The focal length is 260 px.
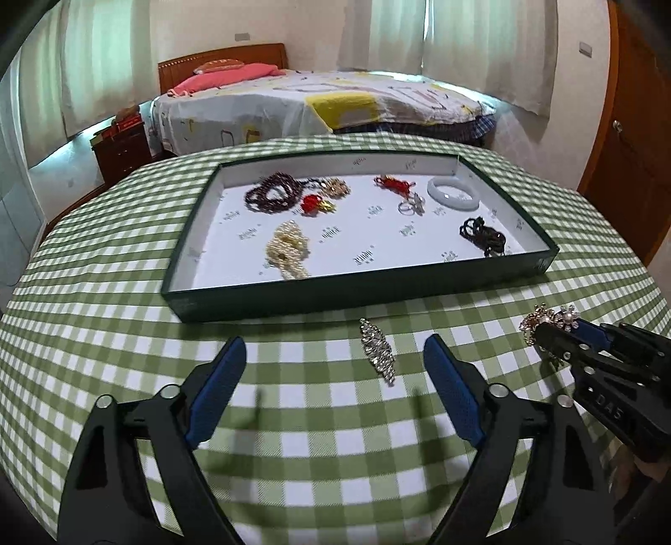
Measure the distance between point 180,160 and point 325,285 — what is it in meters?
0.42

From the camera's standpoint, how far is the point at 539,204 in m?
0.31

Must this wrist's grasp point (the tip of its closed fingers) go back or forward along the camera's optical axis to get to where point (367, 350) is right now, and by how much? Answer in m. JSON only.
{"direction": "forward", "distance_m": 0.020}

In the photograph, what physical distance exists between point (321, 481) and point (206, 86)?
213.0 centimetres

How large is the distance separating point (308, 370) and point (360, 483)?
7.3 cm

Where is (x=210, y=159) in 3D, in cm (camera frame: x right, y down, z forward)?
(-21.3, -19.0, 37.5)

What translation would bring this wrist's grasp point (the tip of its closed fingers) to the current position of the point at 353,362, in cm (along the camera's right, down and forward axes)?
(1.1, 2.0, 1.6)

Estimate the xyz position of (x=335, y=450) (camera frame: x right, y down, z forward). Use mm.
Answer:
(0, 93, 110)

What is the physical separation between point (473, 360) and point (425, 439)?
6.2 centimetres

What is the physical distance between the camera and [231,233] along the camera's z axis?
9.04 inches

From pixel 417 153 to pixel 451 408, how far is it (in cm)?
31.8

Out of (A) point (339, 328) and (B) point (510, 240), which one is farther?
(B) point (510, 240)

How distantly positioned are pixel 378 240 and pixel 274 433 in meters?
0.17

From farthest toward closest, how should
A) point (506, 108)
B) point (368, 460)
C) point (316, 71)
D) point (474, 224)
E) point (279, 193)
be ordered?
1. point (316, 71)
2. point (506, 108)
3. point (279, 193)
4. point (474, 224)
5. point (368, 460)

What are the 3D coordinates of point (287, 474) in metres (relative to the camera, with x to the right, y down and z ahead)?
(-0.024, 0.103, 0.100)

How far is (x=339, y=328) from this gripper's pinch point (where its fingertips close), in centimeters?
3.4

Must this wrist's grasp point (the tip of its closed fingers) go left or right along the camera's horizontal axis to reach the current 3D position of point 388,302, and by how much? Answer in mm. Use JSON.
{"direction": "right", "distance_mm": 37}

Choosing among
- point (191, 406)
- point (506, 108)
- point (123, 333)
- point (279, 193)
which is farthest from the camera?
point (506, 108)

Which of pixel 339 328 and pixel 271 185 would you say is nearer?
pixel 339 328

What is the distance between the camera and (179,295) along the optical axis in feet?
0.45

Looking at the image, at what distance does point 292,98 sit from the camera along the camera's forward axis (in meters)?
0.48

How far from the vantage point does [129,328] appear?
0.501 ft

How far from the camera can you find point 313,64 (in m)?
1.92

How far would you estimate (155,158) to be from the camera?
1.66 m

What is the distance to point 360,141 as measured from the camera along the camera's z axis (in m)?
0.47

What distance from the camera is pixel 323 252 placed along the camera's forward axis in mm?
212

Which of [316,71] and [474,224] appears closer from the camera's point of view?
[474,224]
